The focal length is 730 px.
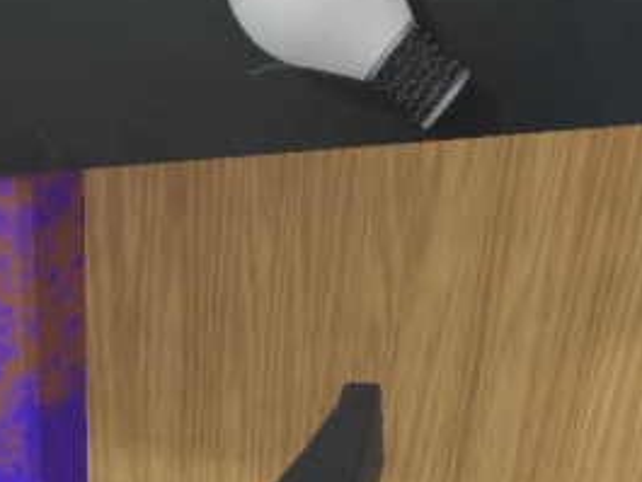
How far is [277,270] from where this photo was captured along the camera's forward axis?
0.945 metres

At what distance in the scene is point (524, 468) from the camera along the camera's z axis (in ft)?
3.171

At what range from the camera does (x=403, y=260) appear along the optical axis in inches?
35.90

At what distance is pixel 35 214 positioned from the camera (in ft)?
0.584

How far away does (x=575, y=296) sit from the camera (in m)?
0.884

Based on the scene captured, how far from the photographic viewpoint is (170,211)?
948mm

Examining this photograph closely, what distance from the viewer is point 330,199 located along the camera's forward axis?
0.907 meters

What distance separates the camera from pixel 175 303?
0.983m

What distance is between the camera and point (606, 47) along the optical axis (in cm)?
13.9
